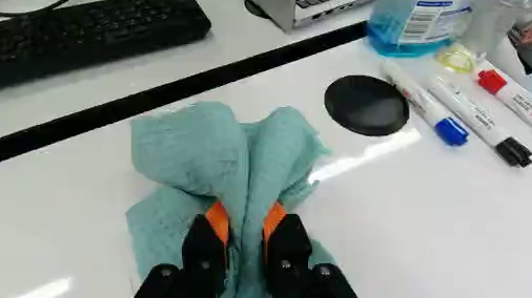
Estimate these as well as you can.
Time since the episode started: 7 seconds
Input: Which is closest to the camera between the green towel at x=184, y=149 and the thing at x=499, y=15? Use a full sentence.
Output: Weighing the green towel at x=184, y=149 against the thing at x=499, y=15 for camera distance, the nearer is the green towel.
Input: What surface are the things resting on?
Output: A glossy white desk
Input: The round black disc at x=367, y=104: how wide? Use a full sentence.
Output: The width across the round black disc at x=367, y=104 works out to 9.0 cm.
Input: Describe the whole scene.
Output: A gripper with black and orange fingers is pinching a crumpled teal cloth on a glossy white desk. Nearby are a round black disc, several markers and a clear bottle of blue liquid. Part of a black keyboard and the corner of a laptop can be seen toward the top.
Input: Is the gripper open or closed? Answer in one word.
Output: Closed
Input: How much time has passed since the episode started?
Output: 7 seconds
